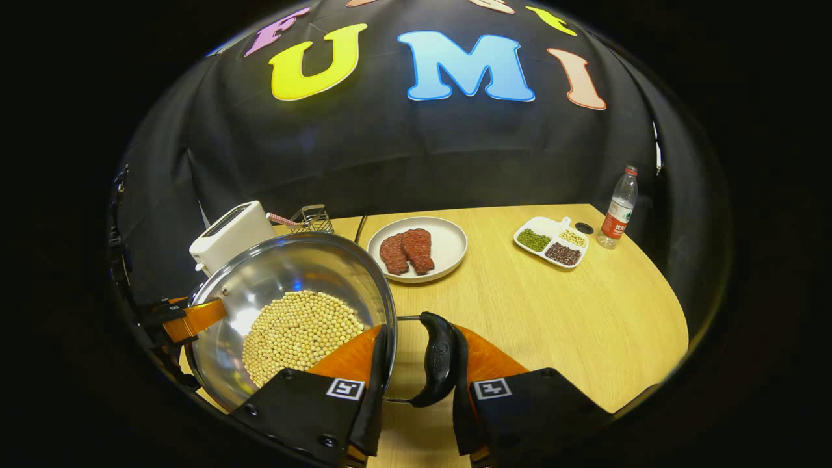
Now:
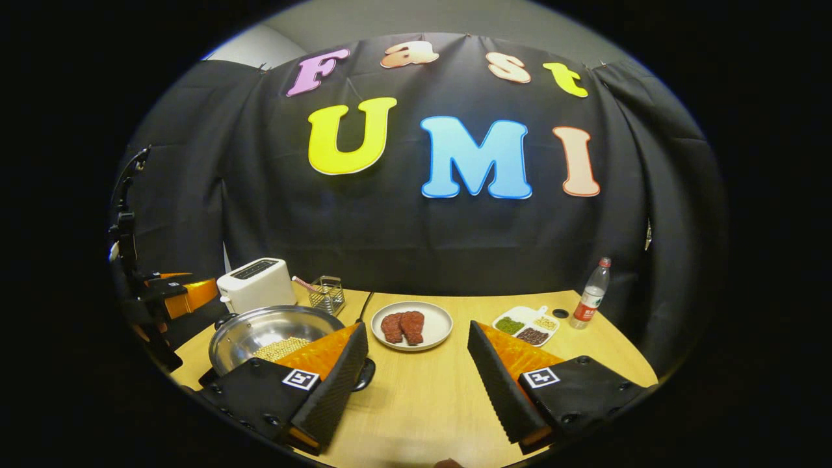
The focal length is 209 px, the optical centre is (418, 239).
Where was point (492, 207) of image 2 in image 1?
[492, 109]
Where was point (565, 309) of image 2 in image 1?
[588, 223]
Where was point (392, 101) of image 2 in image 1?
[362, 26]
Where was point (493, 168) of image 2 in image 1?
[487, 71]
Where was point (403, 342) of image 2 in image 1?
[410, 271]
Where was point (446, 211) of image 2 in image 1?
[439, 114]
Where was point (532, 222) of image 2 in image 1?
[539, 127]
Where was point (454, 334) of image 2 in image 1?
[470, 254]
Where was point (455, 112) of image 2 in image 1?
[437, 28]
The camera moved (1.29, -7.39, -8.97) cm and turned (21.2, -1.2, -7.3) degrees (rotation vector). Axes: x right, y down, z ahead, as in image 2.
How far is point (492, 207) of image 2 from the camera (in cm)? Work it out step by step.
Same point in image 1: (492, 109)
Lens distortion: too large to triangulate
Depth by eye ≈ 62.7 cm
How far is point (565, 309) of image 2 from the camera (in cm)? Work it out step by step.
Same point in image 1: (588, 223)
Lens distortion: too large to triangulate
Depth by eye ≈ 50.9 cm
